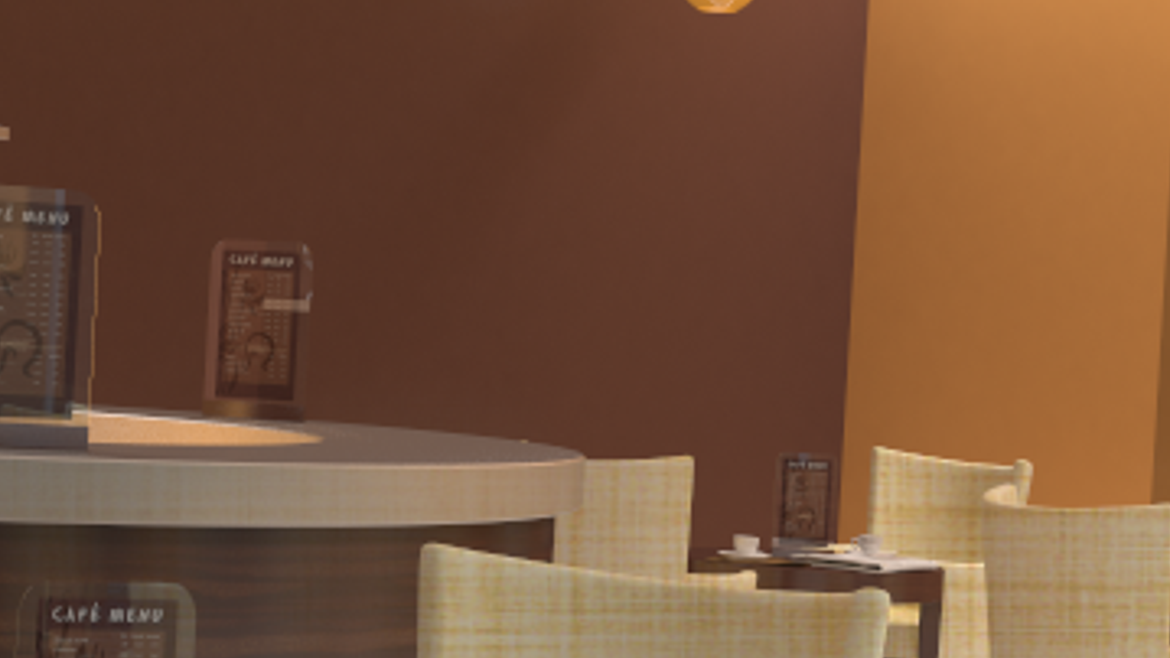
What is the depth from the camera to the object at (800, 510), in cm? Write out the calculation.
Edges: (810, 454), (802, 552)
Real size parallel to the image plane: about 31.1 cm
Size in pixels = sqrt((810 - 802)^2 + (552 - 454)^2) = 98 px
Focal length: about 2890 px
Depth = focal length * real size / size in pixels = 2890 * 31.1 / 98 = 917.1 cm
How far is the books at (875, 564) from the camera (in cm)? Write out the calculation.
Edges: (795, 556), (936, 569)
Real size parallel to the image plane: about 43.6 cm
Size in pixels = sqrt((936 - 795)^2 + (569 - 556)^2) = 142 px
Depth = focal length * real size / size in pixels = 2890 * 43.6 / 142 = 887.4 cm
